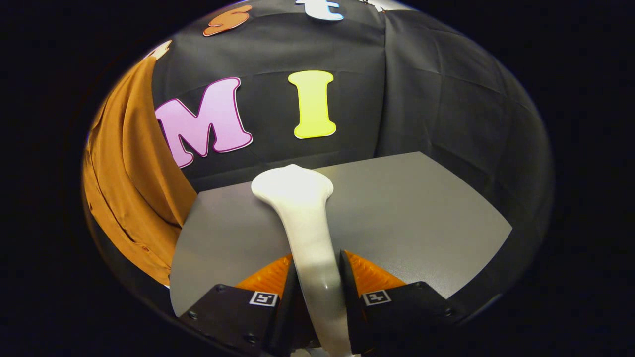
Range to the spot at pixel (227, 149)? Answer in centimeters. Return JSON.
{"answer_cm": 53.6}
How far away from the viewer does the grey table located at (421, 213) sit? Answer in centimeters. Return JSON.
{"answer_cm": 17.6}
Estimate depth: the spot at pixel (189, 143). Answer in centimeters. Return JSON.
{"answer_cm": 44.4}
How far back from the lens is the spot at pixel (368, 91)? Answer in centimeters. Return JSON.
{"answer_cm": 58.2}
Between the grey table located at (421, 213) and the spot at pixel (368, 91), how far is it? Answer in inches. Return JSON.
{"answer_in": 26.0}
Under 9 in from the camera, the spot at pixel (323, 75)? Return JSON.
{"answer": false}
